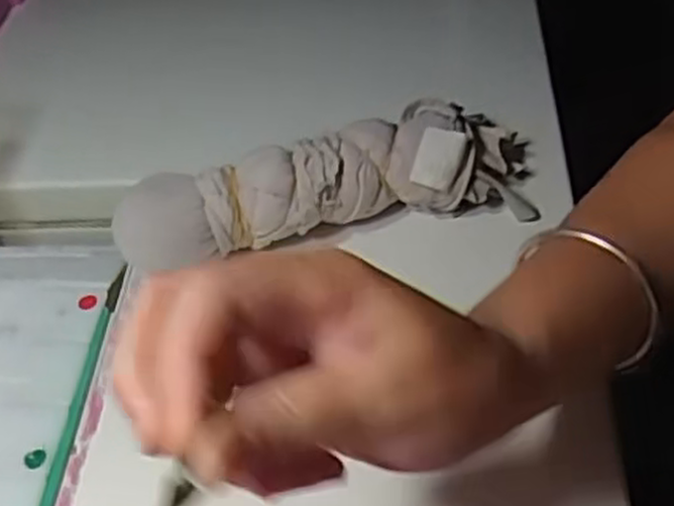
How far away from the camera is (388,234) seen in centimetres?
46.9

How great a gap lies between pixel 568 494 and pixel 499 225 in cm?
17.1

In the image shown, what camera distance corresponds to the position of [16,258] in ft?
1.56

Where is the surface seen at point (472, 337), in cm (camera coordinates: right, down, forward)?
(4.1, 2.6, 23.9)

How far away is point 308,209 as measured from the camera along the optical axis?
432 millimetres

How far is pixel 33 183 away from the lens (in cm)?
52.4

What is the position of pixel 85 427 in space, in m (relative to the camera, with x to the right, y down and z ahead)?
(-0.128, 0.089, 0.394)

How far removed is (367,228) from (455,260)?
0.180 feet

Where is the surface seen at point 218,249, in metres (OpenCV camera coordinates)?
(-0.066, -0.001, 0.437)

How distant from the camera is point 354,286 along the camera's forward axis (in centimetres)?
22.9

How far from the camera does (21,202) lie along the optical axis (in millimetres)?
523

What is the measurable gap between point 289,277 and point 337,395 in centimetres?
3.6

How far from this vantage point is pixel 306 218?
43.5 cm

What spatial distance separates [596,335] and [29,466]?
0.876ft

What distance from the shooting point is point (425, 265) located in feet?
1.52

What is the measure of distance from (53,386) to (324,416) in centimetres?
24.2

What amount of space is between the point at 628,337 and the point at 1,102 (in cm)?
49.1

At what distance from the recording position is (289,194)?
426mm
